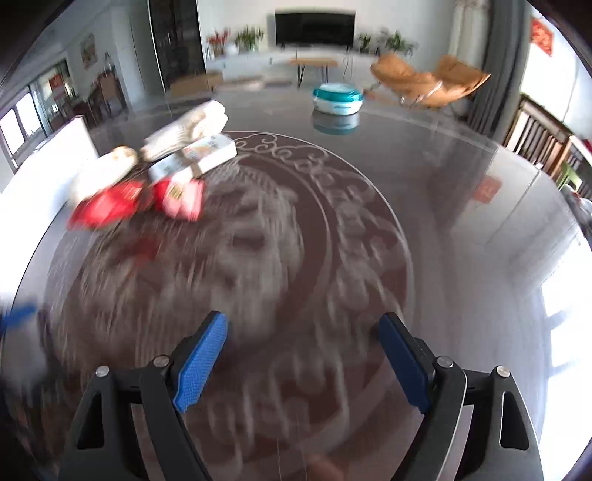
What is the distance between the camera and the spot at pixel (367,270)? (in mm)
Around 153 millimeters
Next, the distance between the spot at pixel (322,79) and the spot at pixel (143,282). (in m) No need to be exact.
Around 2.77 meters
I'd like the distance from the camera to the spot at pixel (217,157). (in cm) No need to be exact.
Around 21 centimeters
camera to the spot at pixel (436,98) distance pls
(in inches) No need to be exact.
Around 46 inches
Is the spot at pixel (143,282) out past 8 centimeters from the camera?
Yes
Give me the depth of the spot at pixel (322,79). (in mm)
Around 2022 millimeters
